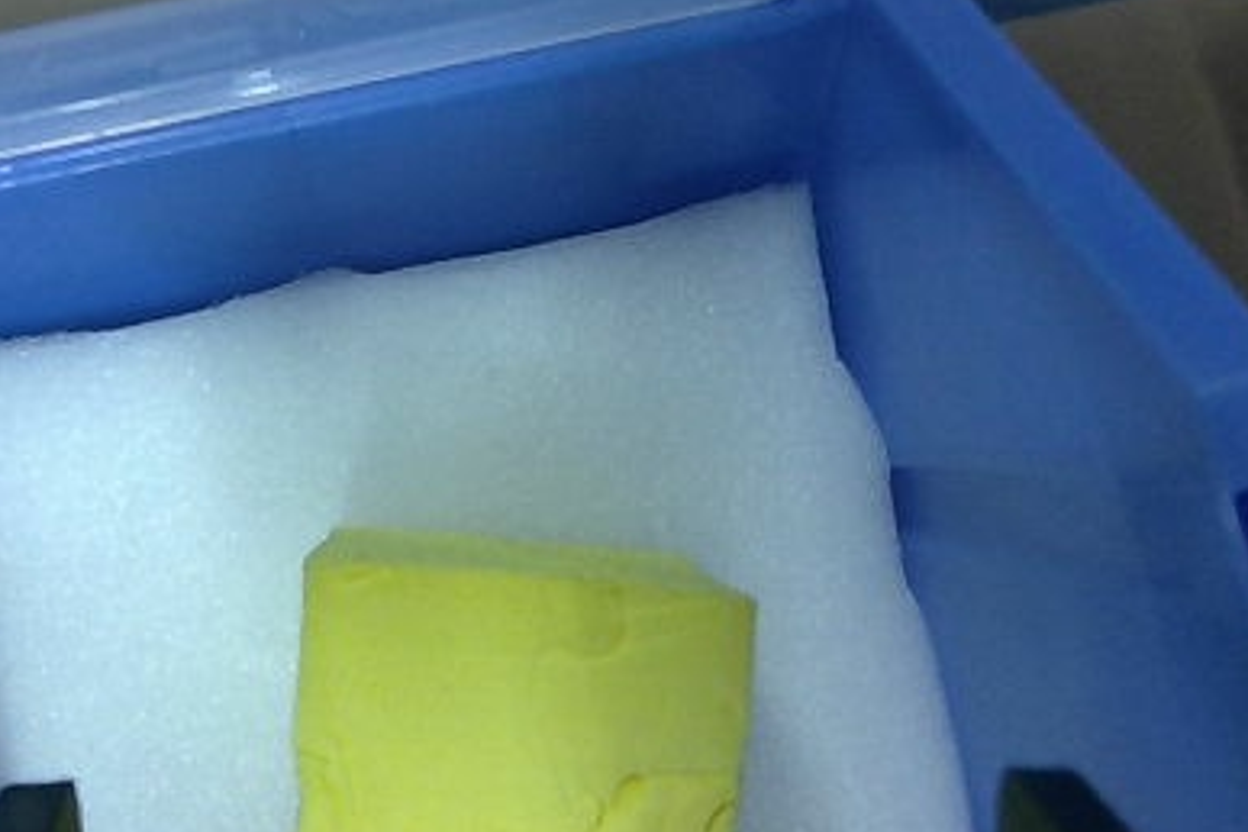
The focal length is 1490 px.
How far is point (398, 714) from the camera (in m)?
0.193
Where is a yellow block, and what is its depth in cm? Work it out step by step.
Pixel: (507, 807)
Opposite edges: (302, 786), (736, 820)
Apparent size = √((736 − 302)² + (820 − 786)²) = 435 px
Actual size ≈ 5.5 cm
Depth = focal length × actual size ÷ apparent size = 1490 × 5.5 ÷ 435 = 18.8 cm
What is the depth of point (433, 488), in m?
0.257
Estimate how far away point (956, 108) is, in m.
0.192
